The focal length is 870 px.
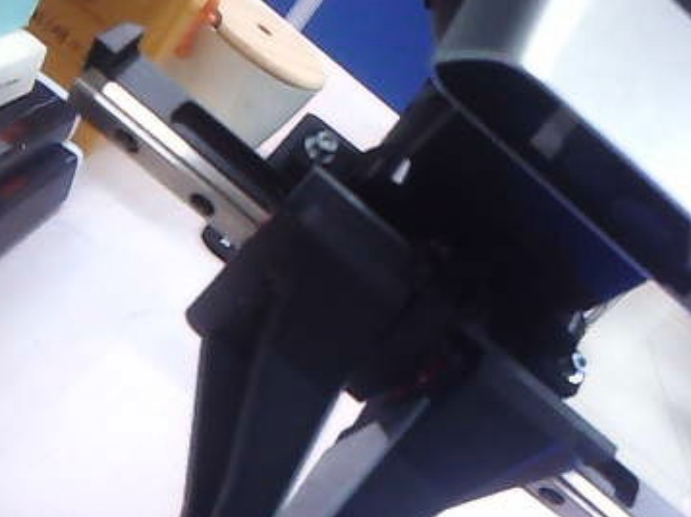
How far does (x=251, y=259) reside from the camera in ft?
0.58

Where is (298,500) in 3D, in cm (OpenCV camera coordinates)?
(-1.0, 5.2, 19.1)

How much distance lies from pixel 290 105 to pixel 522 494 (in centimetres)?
27.2

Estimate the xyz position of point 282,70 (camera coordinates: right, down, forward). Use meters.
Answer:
(-0.038, -0.113, 0.525)

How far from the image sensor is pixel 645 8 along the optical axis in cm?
12.5

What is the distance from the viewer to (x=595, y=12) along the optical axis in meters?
0.12

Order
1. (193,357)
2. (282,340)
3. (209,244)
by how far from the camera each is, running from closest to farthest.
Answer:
1. (282,340)
2. (193,357)
3. (209,244)

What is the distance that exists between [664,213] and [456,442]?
0.237 ft

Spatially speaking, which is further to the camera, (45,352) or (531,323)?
(45,352)

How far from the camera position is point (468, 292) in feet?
0.62

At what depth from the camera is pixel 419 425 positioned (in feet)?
0.57

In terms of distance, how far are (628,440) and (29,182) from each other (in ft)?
8.84

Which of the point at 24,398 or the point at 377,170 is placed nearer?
the point at 377,170

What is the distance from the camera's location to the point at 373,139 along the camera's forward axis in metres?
0.83

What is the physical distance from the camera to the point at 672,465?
112.44 inches

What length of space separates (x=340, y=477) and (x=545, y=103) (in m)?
0.10

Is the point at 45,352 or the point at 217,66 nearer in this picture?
the point at 45,352

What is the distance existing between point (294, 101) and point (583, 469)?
1.233 feet

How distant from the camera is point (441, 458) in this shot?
0.18m

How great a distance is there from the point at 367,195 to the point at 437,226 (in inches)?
0.68

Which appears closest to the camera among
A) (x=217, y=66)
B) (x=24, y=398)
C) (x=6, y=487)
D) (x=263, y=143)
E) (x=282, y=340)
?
(x=282, y=340)

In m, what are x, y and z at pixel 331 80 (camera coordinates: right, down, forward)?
(-0.015, -0.181, 0.883)

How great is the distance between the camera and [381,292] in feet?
0.59
